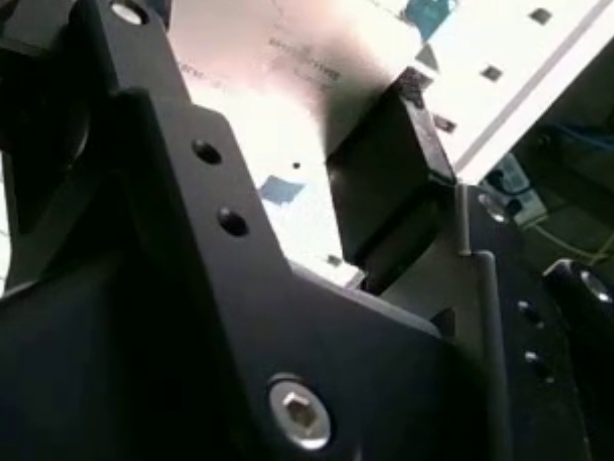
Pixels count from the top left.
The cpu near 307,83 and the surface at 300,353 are 8.2 cm apart.
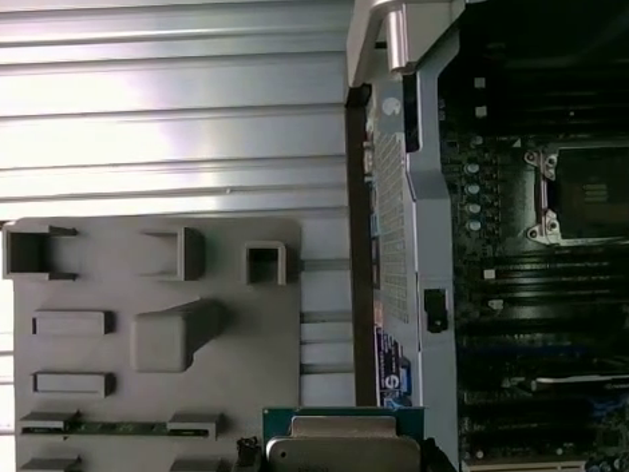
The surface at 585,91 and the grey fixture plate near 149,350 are 34.9 cm apart.
